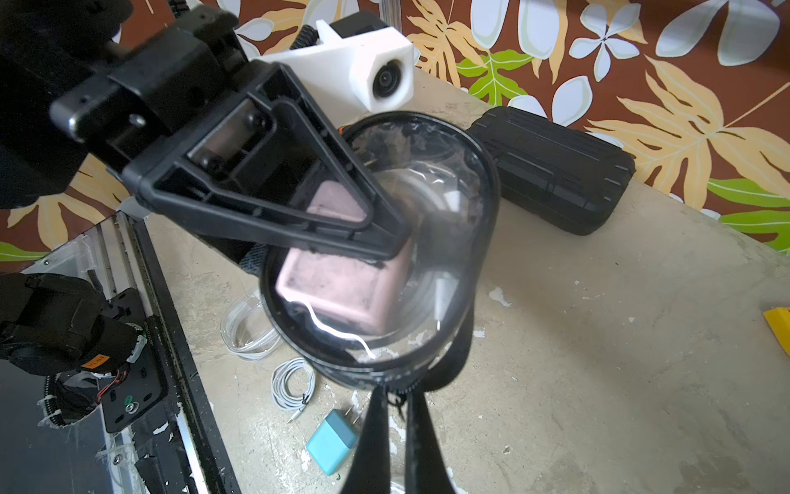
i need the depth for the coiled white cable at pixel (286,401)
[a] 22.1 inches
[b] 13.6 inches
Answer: [b] 13.6 inches
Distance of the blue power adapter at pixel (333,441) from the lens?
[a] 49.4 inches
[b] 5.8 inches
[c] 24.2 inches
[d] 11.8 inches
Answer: [d] 11.8 inches
